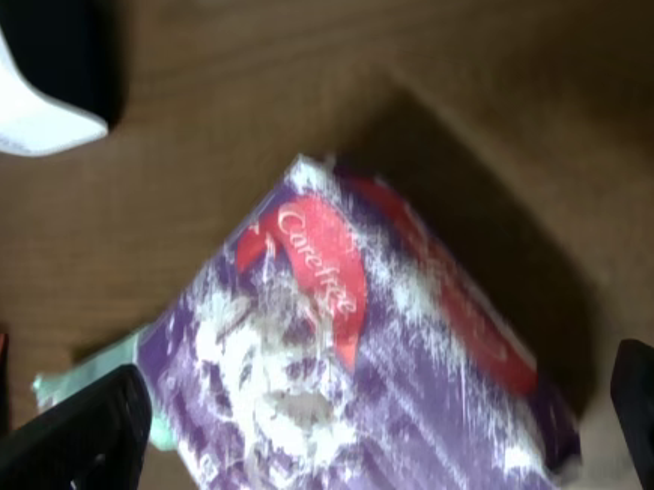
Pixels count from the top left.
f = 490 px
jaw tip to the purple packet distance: 5.4 centimeters.
